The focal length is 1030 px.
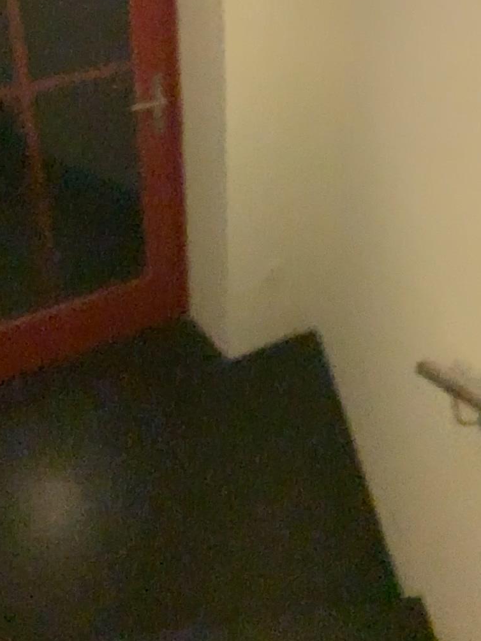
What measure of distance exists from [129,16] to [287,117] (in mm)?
624

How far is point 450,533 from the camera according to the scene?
261cm

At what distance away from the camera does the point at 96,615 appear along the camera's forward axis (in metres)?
2.91

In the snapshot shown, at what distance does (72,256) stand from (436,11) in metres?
2.43

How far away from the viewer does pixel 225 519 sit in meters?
3.28

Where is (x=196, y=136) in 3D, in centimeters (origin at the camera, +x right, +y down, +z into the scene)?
(-15, -61, 340)

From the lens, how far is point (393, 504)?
3160mm

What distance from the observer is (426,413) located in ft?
8.77

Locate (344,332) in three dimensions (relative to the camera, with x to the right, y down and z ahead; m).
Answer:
(0.36, 0.04, 3.51)

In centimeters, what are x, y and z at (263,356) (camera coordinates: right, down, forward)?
(9, 13, 391)

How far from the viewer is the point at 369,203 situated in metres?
3.04

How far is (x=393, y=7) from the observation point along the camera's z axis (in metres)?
2.59

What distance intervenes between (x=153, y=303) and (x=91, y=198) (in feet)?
2.66

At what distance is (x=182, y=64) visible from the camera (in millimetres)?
3352

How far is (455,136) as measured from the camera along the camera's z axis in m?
2.24
